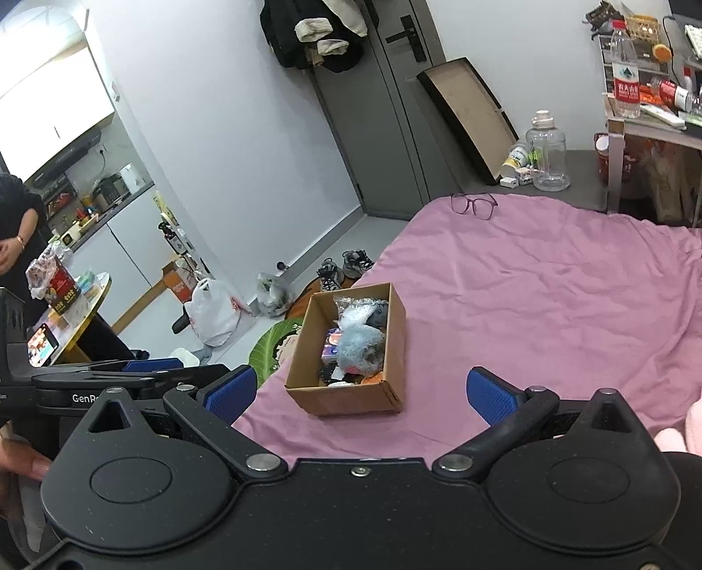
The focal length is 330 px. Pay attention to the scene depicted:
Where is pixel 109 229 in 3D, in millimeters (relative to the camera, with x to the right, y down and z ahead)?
(-1881, -448, 1906)

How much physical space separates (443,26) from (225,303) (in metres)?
1.61

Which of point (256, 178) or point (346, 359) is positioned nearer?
point (346, 359)

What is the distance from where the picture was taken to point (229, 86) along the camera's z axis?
4.020 ft

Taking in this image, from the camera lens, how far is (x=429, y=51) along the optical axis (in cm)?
105.0

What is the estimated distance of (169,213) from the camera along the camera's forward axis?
1.47 m

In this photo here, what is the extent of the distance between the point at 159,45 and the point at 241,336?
4.786 ft

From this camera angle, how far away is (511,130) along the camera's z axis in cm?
107.2

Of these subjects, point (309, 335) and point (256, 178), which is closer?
point (309, 335)

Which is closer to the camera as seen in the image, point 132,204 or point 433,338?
point 433,338

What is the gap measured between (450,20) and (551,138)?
0.66m

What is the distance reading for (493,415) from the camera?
0.11 meters

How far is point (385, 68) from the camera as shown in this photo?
123.2cm

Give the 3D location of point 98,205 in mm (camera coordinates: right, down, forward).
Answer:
(-2114, -681, 1961)

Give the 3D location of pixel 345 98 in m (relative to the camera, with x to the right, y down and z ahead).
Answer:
(-0.078, -0.997, 1.505)

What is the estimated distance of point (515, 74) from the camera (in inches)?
36.01

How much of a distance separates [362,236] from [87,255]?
6.691ft

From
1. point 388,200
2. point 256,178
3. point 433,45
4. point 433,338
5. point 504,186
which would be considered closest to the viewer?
point 433,338

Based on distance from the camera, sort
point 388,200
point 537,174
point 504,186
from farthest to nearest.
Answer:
point 388,200 > point 504,186 > point 537,174

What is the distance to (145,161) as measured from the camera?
1.19 m

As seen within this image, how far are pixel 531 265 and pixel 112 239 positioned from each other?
2.60 m

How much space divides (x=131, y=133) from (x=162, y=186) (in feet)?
1.02

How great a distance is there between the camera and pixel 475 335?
1.732 ft
